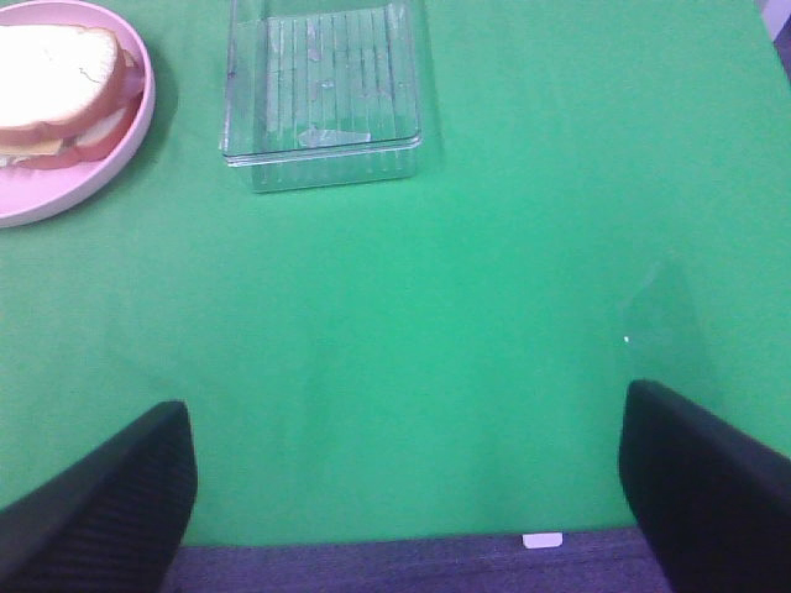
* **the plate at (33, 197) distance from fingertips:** 418 millimeters
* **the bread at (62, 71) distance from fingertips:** 450 millimeters
